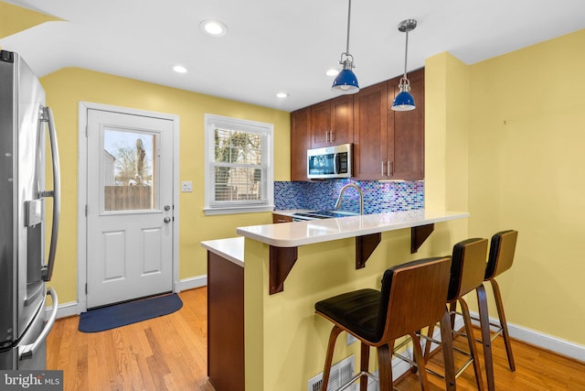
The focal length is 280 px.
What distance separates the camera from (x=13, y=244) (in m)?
1.04

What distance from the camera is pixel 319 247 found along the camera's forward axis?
4.73 ft

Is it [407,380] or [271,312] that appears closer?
[271,312]

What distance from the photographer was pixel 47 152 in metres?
2.60

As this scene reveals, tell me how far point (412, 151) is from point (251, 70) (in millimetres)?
1763

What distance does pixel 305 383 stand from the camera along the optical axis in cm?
141

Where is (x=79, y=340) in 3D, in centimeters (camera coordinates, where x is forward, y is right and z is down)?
(230, -174, 118)

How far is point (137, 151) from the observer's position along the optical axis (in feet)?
10.1

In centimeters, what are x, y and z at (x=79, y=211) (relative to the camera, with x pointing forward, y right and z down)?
(275, -209, 16)

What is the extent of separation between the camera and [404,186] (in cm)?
321

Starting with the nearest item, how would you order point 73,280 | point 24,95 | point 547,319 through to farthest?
point 24,95 → point 547,319 → point 73,280

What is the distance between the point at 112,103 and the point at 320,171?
2.47 metres

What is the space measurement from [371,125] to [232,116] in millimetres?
1802

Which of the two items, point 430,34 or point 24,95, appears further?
point 430,34

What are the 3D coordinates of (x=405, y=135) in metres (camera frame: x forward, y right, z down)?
(2.78, 1.12, -0.59)

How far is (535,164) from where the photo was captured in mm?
2279

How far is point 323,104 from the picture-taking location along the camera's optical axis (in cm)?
376

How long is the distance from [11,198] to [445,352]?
2043mm

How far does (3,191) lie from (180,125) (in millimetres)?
2470

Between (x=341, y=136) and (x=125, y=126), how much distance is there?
2.44 meters

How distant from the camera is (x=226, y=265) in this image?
5.18 feet

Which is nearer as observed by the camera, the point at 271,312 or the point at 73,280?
the point at 271,312

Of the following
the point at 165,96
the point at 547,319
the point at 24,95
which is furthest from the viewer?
the point at 165,96
